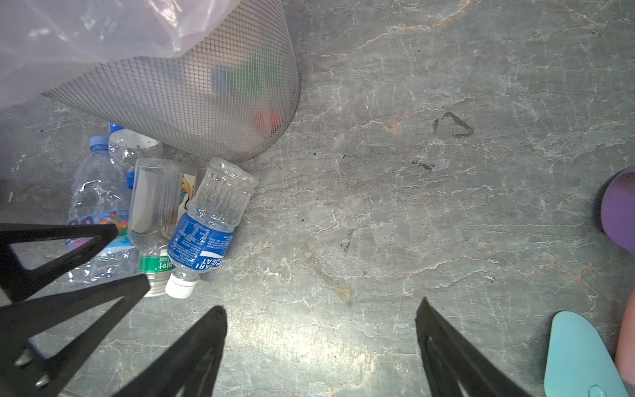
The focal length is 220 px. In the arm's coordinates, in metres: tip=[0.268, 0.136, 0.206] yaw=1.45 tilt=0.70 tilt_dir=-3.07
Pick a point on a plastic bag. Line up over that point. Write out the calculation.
Plastic bag: at (63, 36)
Going straight down, the gripper lands at: (342, 268)
Gap right in the image ≈ -0.098 m
Gap up in the image ≈ 0.106 m
Image right, in the arm's axes = (cos(yaw), sin(yaw)) = (cos(1.45), sin(1.45)) = (0.121, 0.993)
Image up, in the arm's axes = (-sin(yaw), cos(yaw)) = (-0.993, 0.121)
Move = gap right × image right + gap up × image up = -0.098 × (0.121, 0.993) + 0.106 × (-0.993, 0.121) = (-0.117, -0.084) m
Target = tip + move = (0.268, 0.136) + (-0.117, -0.084) = (0.151, 0.052) m
Distance to move = √((-0.117)² + (-0.084)²) = 0.144 m
Lined up already (within 0.02 m)? 0.144 ≥ 0.02, so no
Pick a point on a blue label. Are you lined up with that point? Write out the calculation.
Blue label: at (197, 248)
Going straight down, the gripper lands at: (342, 268)
Gap right in the image ≈ -0.161 m
Gap up in the image ≈ 0.024 m
Image right, in the arm's axes = (cos(yaw), sin(yaw)) = (cos(1.45), sin(1.45)) = (0.121, 0.993)
Image up, in the arm's axes = (-sin(yaw), cos(yaw)) = (-0.993, 0.121)
Move = gap right × image right + gap up × image up = -0.161 × (0.121, 0.993) + 0.024 × (-0.993, 0.121) = (-0.043, -0.157) m
Target = tip + move = (0.268, 0.136) + (-0.043, -0.157) = (0.225, -0.021) m
Distance to move = √((-0.043)² + (-0.157)²) = 0.163 m
Lined up (within 0.02 m)? 0.163 ≥ 0.02, so no
